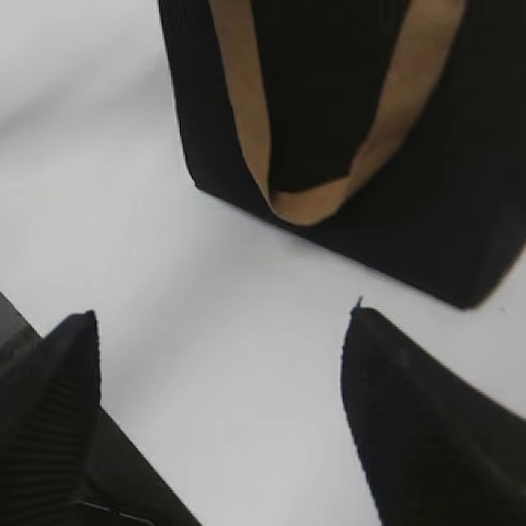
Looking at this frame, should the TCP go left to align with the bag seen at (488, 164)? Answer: No
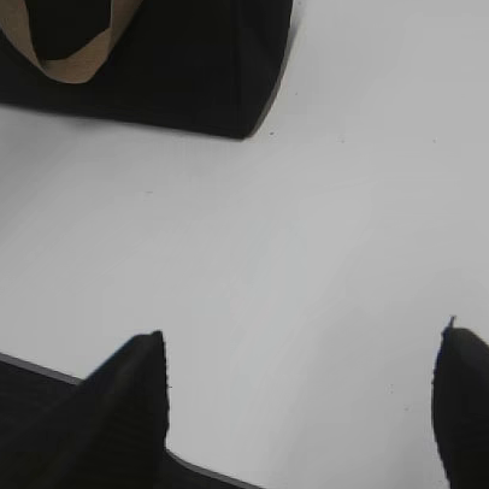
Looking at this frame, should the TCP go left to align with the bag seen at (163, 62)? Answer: Yes
